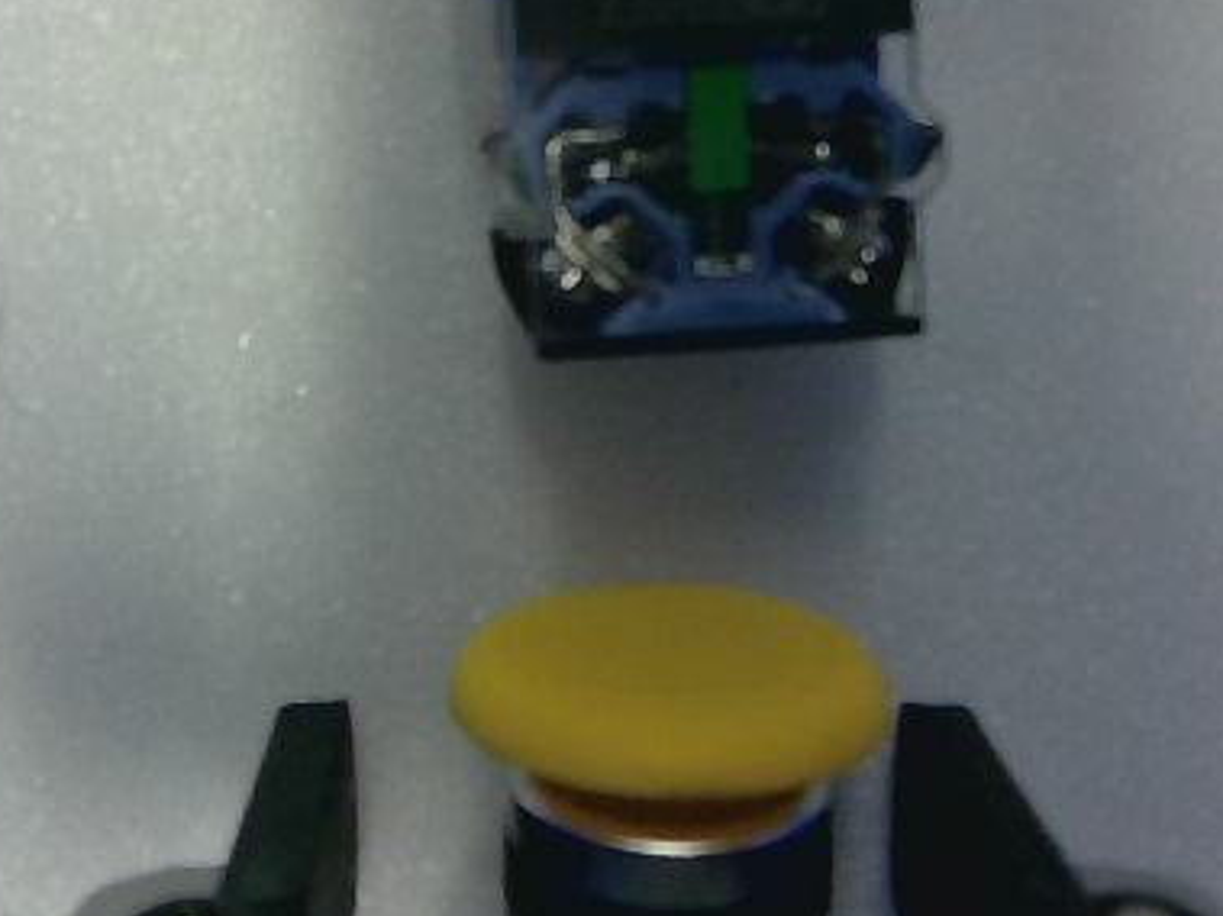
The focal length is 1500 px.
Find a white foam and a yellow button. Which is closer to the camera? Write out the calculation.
White foam: pixel (156, 427), depth ≈ 15.0 cm
Yellow button: pixel (630, 688), depth ≈ 12.9 cm
Comparison: 12.9 < 15.0
Closer: yellow button
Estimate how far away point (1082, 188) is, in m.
0.154
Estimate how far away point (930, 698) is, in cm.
15.6
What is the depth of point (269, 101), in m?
0.149
